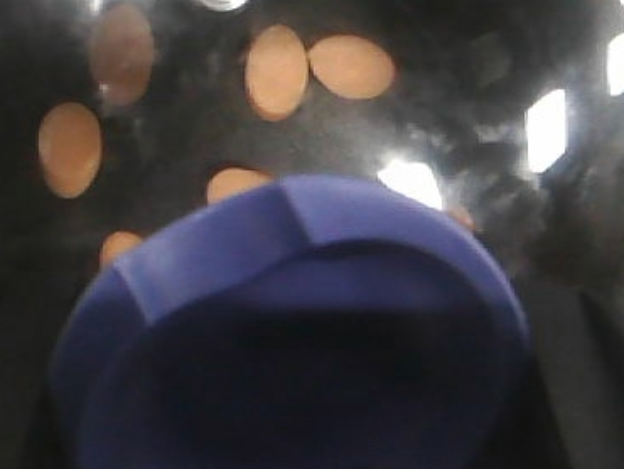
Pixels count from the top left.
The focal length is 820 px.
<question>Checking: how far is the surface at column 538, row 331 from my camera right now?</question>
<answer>0.100m</answer>
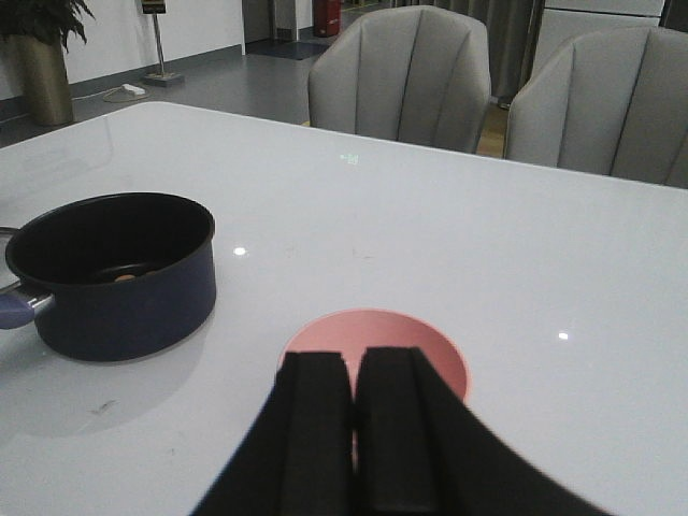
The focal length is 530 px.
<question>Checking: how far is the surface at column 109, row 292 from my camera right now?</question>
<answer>0.408m</answer>
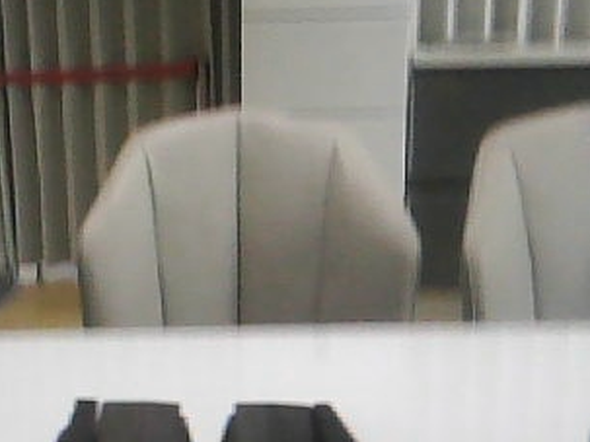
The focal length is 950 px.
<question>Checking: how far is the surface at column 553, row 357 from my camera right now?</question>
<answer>0.878m</answer>
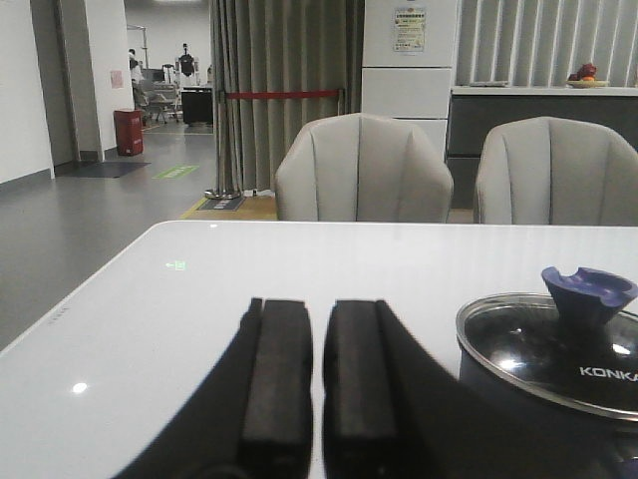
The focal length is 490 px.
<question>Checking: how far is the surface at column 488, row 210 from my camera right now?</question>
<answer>1.272m</answer>
